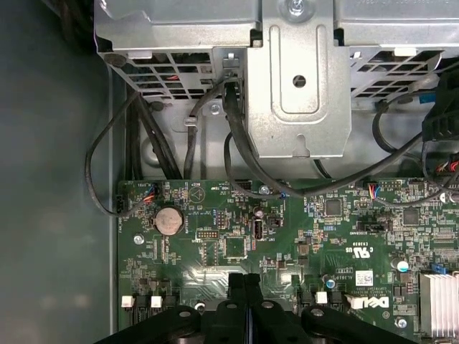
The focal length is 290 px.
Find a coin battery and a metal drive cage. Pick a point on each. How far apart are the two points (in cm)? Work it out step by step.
Coin battery: at (171, 221), depth ≈ 20.7 cm
Metal drive cage: at (298, 71), depth ≈ 13.2 cm
Difference across the image ≈ 11.1 cm
Depth difference = 20.7 - 13.2 = 7.5 cm
Distance = √(difference across the image² + depth difference²) = √(11.1² + 7.5²) = 13.4 cm
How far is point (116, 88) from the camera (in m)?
0.21
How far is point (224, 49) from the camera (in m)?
0.14
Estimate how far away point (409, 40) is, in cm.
13.6
